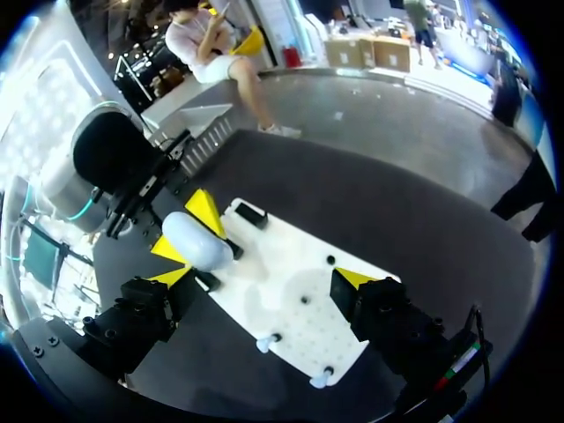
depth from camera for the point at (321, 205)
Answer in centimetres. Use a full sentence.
The range from the camera to the point at (321, 205) is 27.7 centimetres.
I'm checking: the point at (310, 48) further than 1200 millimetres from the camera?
yep
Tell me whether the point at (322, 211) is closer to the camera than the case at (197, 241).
nope
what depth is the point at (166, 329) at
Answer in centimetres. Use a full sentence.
In camera coordinates, the point at (166, 329) has a depth of 6.1 centimetres.
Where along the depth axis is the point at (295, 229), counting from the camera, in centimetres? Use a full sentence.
From where the picture was taken, the point at (295, 229) is about 26.4 centimetres away.
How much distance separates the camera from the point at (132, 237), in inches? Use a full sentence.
Looking through the camera, the point at (132, 237) is about 15.7 inches away.
